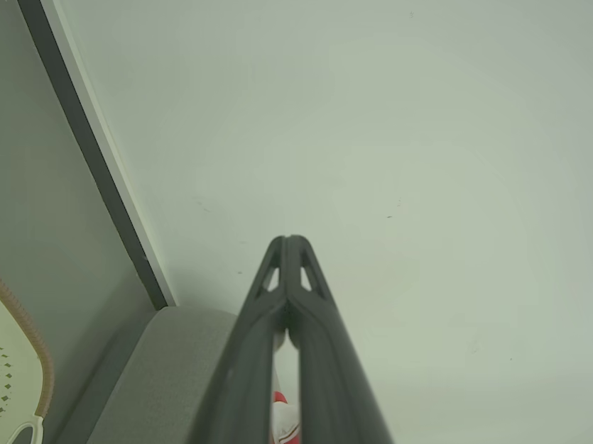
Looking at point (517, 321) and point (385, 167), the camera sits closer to point (385, 167).
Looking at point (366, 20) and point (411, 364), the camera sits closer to point (366, 20).
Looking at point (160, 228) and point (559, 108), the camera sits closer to point (559, 108).
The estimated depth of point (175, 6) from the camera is 50 centimeters.
